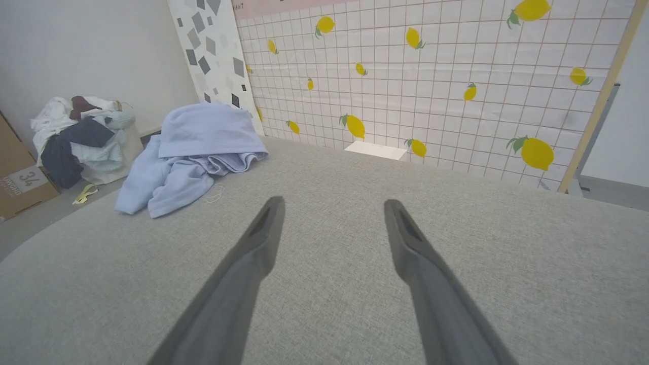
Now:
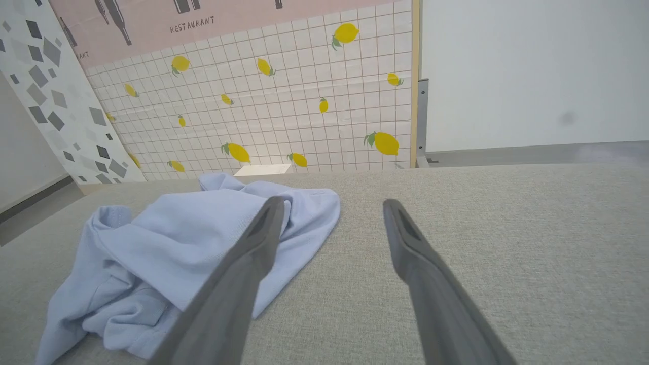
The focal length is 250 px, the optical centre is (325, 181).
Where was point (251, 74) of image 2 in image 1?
[395, 44]
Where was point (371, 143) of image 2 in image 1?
[516, 148]
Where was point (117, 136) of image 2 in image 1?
[250, 88]
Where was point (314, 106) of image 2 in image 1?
[458, 91]
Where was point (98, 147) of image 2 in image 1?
[232, 95]
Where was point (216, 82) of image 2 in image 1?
[355, 49]
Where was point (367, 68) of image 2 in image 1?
[546, 57]
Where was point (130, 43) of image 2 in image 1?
[282, 0]
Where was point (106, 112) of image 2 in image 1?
[246, 64]
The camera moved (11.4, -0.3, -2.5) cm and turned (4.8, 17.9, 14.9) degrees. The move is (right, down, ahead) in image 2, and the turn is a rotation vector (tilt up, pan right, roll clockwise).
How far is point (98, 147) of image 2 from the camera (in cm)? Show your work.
Same point in image 1: (232, 95)
Lens distortion: too large to triangulate
Depth by eye: about 117.1 cm
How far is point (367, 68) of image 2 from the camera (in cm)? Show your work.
Same point in image 1: (546, 57)
Lens distortion: too large to triangulate
Depth by eye: about 76.3 cm
